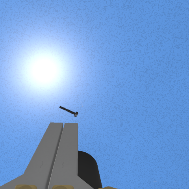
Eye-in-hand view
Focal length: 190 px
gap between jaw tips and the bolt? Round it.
Close to 10cm.

